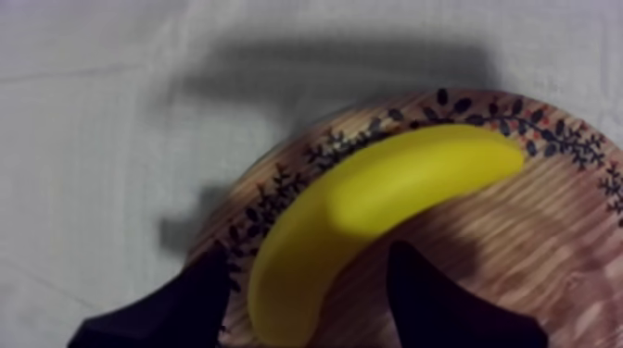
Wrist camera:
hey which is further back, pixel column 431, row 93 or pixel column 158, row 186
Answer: pixel column 158, row 186
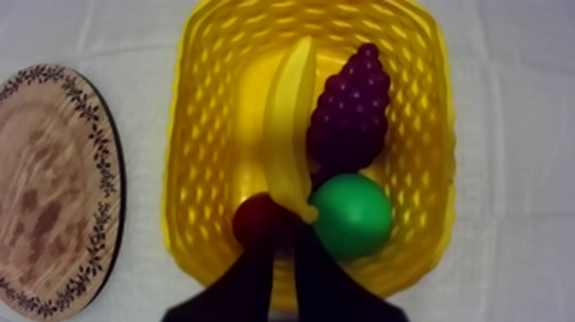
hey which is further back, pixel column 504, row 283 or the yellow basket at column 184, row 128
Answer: pixel column 504, row 283
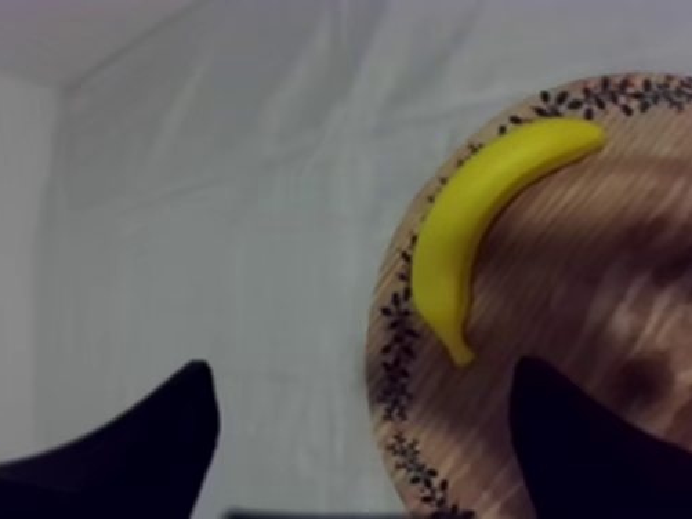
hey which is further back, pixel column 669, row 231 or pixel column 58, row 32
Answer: pixel column 58, row 32
